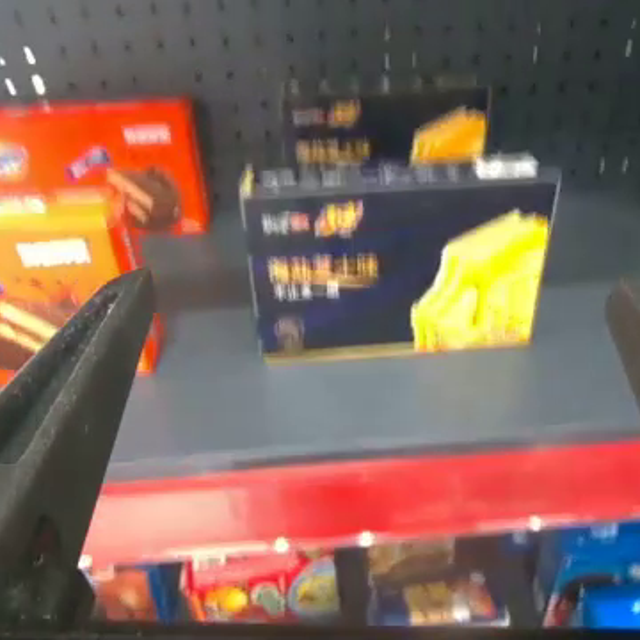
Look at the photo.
1. I need the width of the navy cracker box seen at (x=399, y=249). (in inches)
4.2 inches
2. I want to know how far the navy cracker box seen at (x=399, y=249) is from the camera. (in inches)
12.0 inches
3. Whats the length of the navy cracker box seen at (x=399, y=249)
(in inches)
6.2 inches
